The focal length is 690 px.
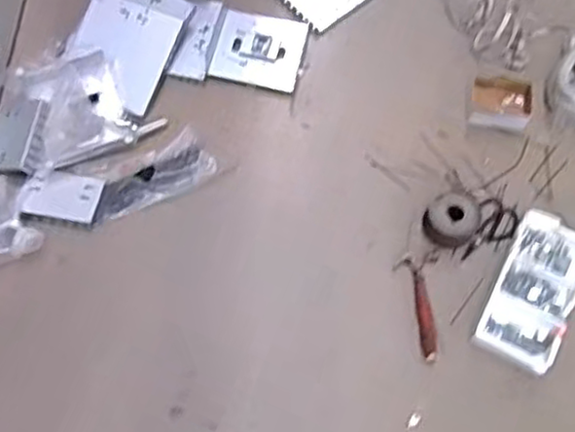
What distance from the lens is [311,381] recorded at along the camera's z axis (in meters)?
1.463

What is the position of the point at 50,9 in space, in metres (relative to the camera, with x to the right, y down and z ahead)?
(-0.635, -0.554, 1.824)

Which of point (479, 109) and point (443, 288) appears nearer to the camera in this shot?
point (443, 288)

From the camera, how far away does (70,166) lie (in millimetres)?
1563

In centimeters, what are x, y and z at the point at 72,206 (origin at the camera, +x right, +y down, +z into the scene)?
(-48.2, -2.1, 152.7)

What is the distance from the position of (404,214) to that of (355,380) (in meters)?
0.387

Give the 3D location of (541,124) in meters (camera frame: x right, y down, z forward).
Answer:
(0.590, -0.214, 1.671)

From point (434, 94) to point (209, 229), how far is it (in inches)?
24.59

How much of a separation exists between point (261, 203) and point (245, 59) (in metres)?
0.369

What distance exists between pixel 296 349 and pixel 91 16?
0.918 m

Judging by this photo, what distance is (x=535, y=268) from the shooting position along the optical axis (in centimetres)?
151.2

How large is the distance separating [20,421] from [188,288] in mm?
446

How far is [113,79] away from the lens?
161.6cm

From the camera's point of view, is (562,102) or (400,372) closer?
(400,372)

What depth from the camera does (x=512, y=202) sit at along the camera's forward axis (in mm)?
1624

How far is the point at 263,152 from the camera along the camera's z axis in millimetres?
1624

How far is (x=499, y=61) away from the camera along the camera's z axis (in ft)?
5.679

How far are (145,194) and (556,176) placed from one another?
0.941 metres

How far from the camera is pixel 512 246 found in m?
1.527

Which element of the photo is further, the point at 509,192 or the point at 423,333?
the point at 509,192

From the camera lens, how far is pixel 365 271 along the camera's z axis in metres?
1.542
